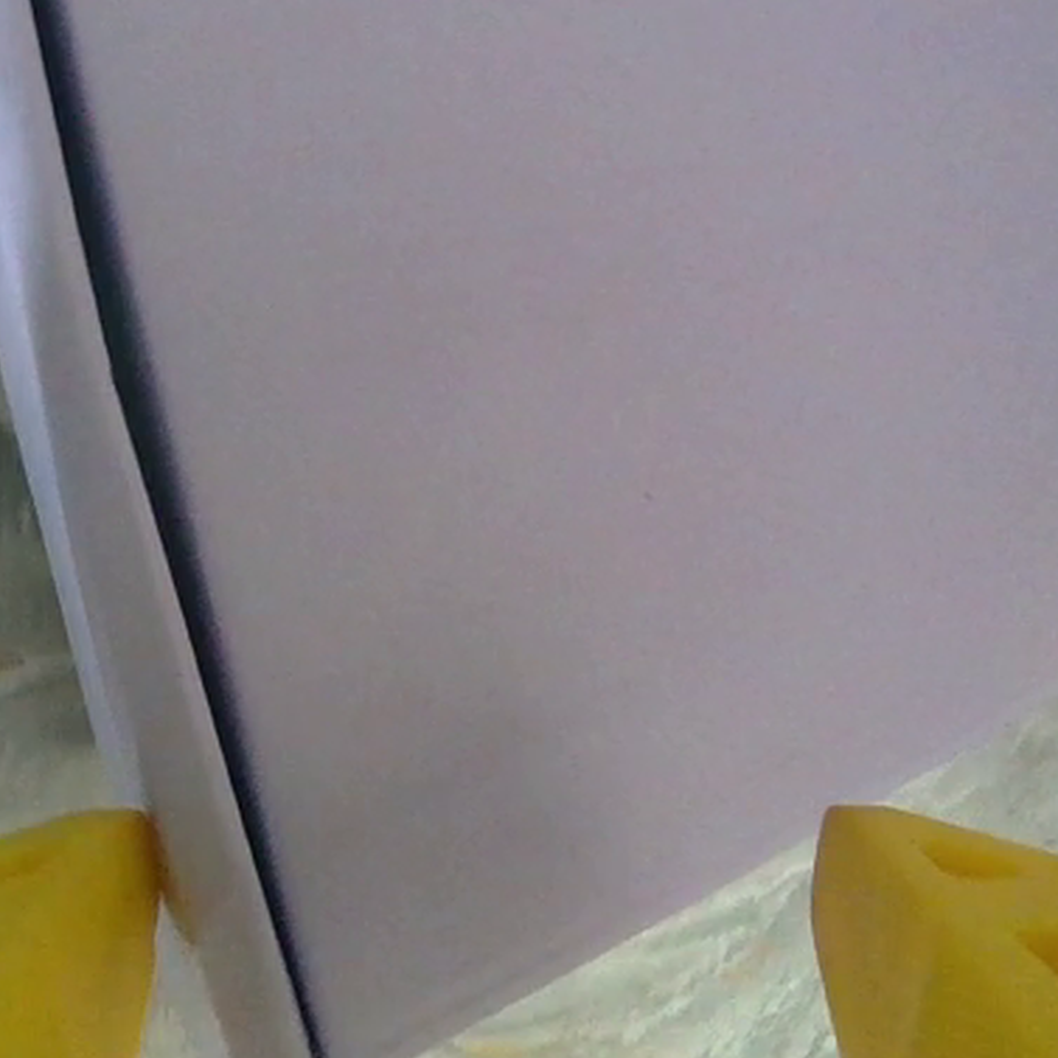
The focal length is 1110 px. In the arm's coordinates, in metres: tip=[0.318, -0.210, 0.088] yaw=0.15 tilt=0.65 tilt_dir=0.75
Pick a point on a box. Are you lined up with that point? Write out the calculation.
Box: pixel (652, 287)
Where the gripper would land if lowered vertically: (445, 844)
Offset right in the image ≈ 0.030 m
Offset up in the image ≈ 0.050 m
Image right, in the arm's axes = (cos(yaw), sin(yaw)) = (cos(0.15), sin(0.15)) = (0.989, 0.149)
Image up, in the arm's axes = (-sin(yaw), cos(yaw)) = (-0.149, 0.989)
Move = offset right · image right + offset up · image up = 0.030 · (0.989, 0.149) + 0.050 · (-0.149, 0.989) = (0.022, 0.054) m
New position = tip + move = (0.318, -0.210) + (0.022, 0.054) = (0.340, -0.156) m
Distance to move = √(0.022² + 0.054²) = 0.058 m
Lined up (within 0.02 m)? 0.058 ≥ 0.02, so no
